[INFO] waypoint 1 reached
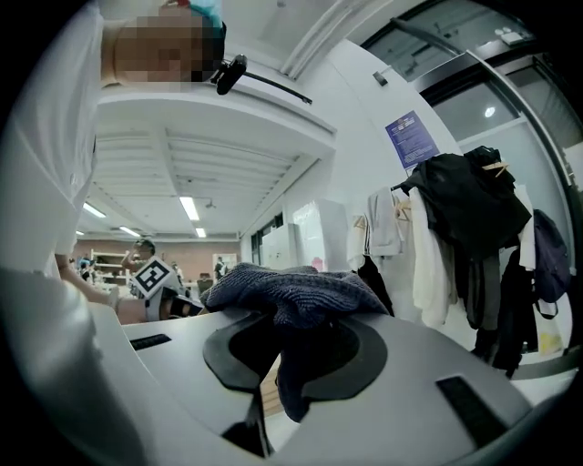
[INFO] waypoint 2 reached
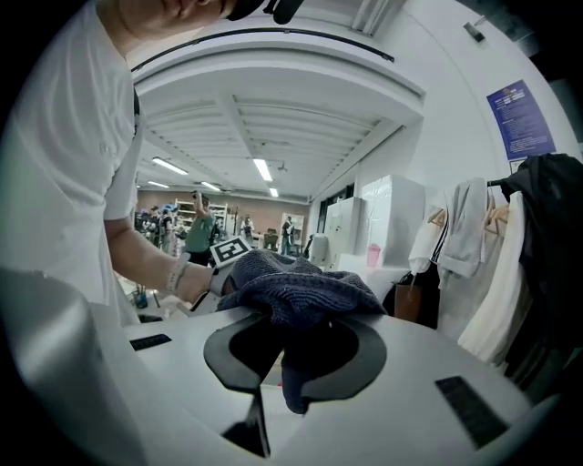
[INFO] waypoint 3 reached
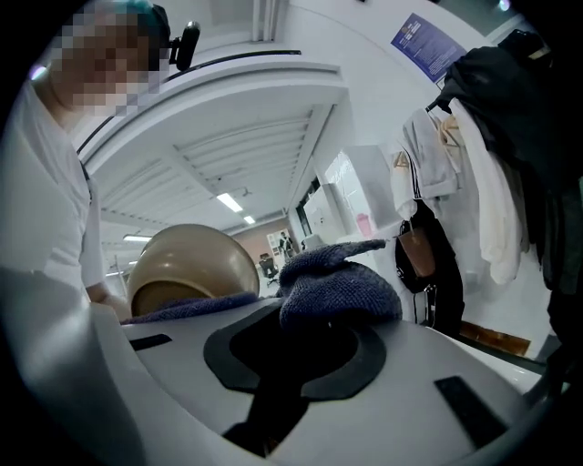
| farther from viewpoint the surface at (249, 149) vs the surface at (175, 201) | The surface at (175, 201) |
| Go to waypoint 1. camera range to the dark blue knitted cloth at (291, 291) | 8 centimeters |
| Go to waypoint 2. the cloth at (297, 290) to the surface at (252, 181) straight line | 423 centimeters |
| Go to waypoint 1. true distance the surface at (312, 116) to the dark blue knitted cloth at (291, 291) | 177 centimeters |
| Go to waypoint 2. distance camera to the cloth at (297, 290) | 8 centimeters |
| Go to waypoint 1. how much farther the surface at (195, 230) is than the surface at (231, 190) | 113 centimeters |
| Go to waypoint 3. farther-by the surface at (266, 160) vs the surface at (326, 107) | 105 centimeters |
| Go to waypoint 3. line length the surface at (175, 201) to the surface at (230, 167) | 137 centimeters |
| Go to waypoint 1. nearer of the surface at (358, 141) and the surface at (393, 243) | The surface at (393, 243) |
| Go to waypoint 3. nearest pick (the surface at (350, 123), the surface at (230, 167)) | The surface at (350, 123) |
